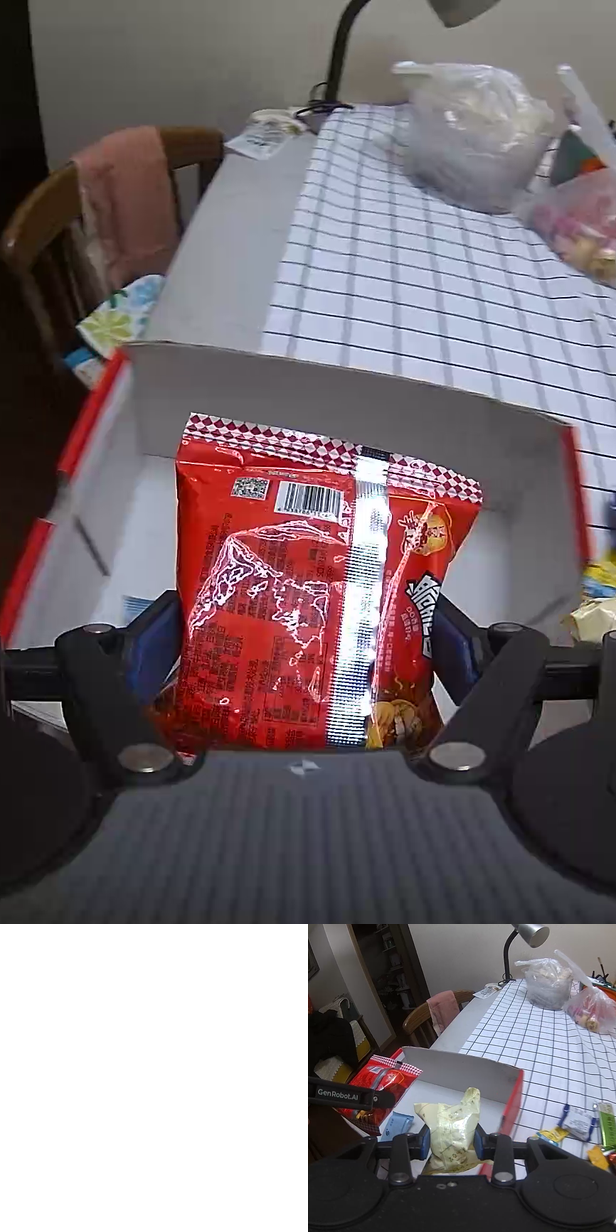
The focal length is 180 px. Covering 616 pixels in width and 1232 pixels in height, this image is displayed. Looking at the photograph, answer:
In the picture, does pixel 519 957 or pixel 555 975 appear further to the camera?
pixel 519 957

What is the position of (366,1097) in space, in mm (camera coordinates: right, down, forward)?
(-78, 15, 128)

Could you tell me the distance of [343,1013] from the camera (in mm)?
1489

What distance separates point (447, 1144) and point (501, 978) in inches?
43.16

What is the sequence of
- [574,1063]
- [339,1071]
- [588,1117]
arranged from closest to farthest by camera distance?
[588,1117]
[574,1063]
[339,1071]

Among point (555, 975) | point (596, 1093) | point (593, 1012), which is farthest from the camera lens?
point (555, 975)

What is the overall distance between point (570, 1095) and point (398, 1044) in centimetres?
210.3

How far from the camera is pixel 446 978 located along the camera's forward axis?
43.05 inches

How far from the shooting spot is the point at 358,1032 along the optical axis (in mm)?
1611

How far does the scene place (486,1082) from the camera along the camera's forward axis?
1.128ft

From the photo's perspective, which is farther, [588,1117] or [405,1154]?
[588,1117]

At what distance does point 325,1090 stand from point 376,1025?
2174mm

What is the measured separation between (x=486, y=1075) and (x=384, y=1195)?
298 millimetres

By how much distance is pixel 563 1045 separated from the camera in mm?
458

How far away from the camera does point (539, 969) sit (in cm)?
57.2

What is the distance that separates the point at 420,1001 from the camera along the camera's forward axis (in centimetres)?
267.7

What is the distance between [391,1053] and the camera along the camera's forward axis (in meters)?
1.999

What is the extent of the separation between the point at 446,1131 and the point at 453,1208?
3.15 inches

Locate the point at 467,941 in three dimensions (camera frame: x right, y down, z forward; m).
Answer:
(0.049, -0.838, 0.843)

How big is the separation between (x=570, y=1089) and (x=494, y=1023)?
1.162 feet

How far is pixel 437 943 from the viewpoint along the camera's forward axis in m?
0.911

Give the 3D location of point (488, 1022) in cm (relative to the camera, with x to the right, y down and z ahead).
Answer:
(9.6, -20.1, 61.0)
